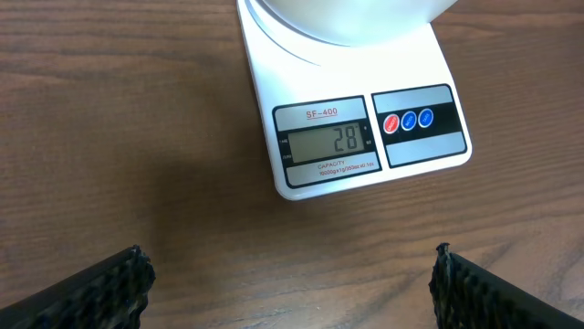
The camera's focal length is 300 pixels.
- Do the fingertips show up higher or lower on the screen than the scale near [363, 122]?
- The fingertips are lower in the camera image.
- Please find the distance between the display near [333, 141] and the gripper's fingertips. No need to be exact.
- 12 cm, roughly.
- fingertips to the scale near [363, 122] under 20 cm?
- yep
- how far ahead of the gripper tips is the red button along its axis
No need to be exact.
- That'd be 14 cm.
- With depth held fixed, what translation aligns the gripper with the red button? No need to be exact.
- Jog 7 cm to the right and 1 cm up.
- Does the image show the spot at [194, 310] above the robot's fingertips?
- Nope.
